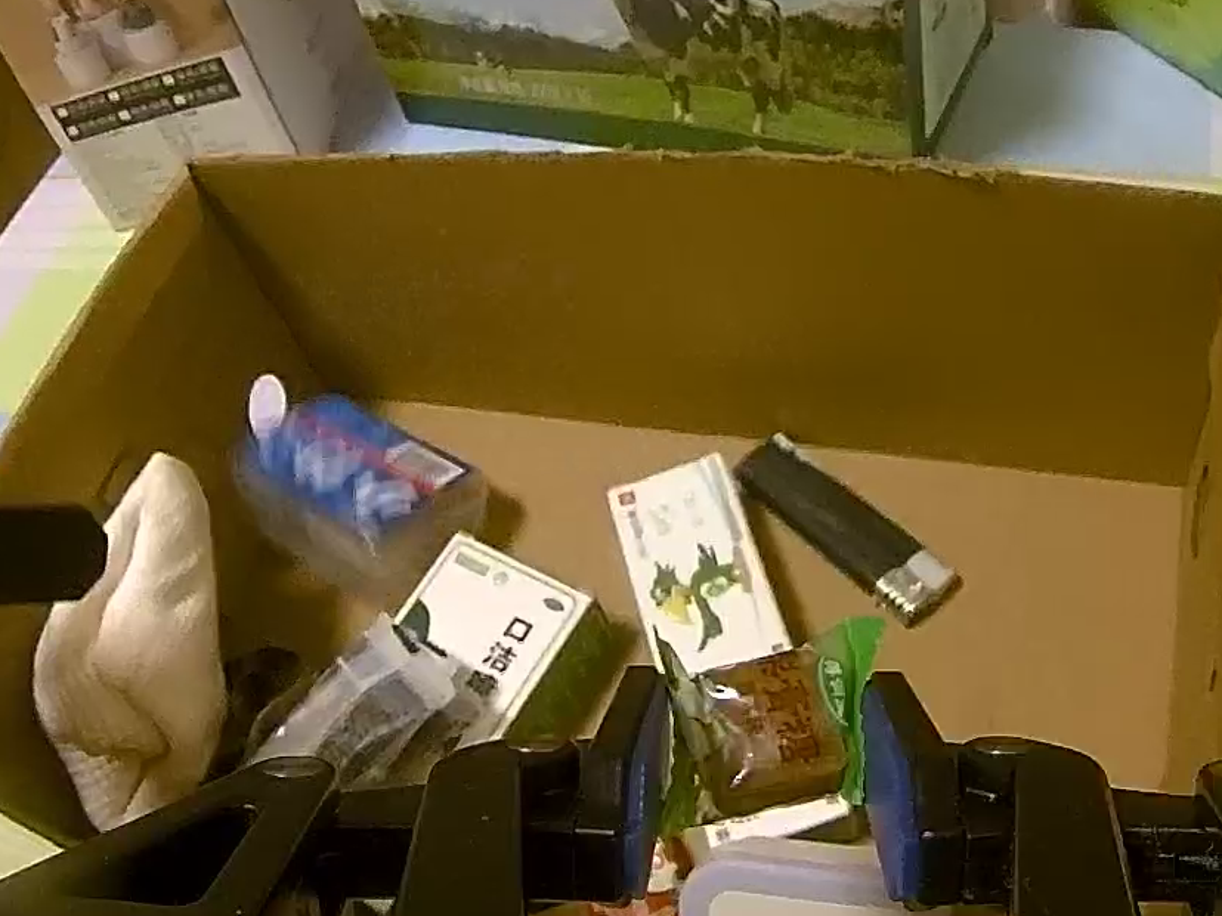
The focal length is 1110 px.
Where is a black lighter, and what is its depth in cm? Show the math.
Position in the image: (840, 526)
Edge pixels: (750, 452), (941, 606)
Size in the image = √((941 − 750)² + (606 − 452)²) = 245 px
Physical size ≈ 8.1 cm
Distance from the camera = focal length × physical size ÷ size in the image = 1110 × 8.1 ÷ 245 = 36.7 cm
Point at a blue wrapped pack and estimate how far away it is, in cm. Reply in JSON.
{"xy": [352, 474], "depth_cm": 34.3}
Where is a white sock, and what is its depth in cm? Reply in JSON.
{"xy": [138, 637], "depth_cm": 27.1}
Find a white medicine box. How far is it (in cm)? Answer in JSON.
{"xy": [692, 556], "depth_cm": 32.7}
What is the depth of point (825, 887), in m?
0.24
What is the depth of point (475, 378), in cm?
38.7
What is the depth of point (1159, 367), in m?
0.30
